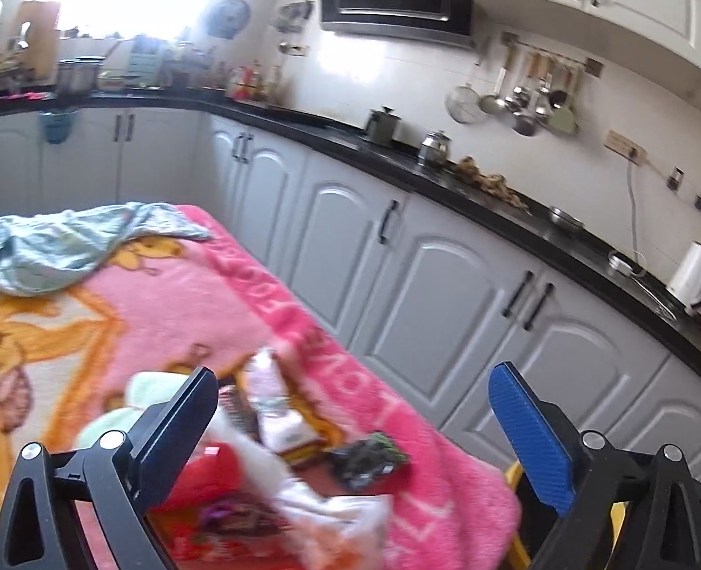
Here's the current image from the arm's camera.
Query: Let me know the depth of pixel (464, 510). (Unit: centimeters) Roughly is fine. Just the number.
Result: 26
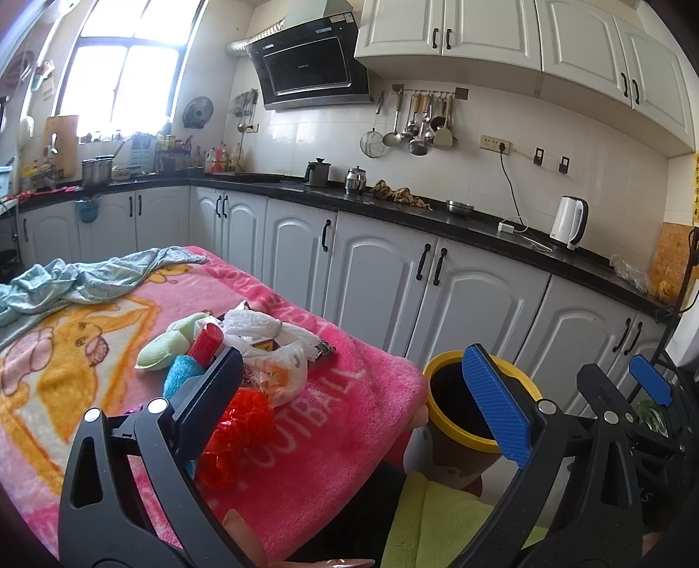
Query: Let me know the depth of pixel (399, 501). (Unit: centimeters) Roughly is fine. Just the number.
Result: 23
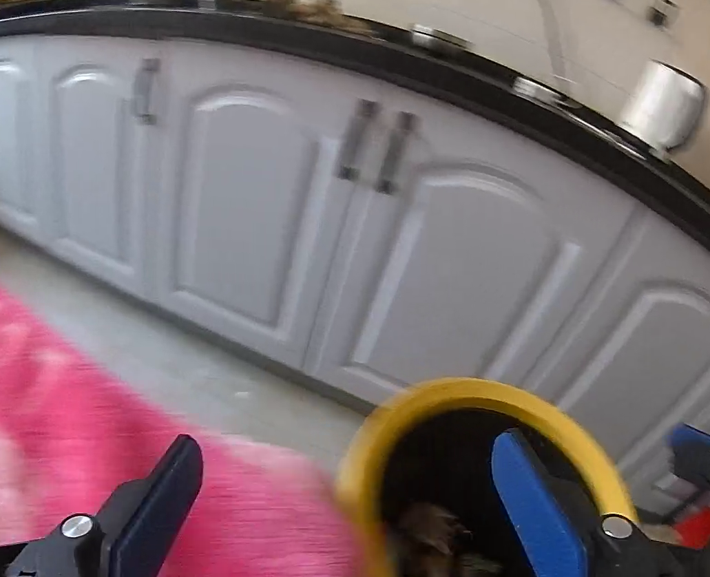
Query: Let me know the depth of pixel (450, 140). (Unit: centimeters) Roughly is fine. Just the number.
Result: 56
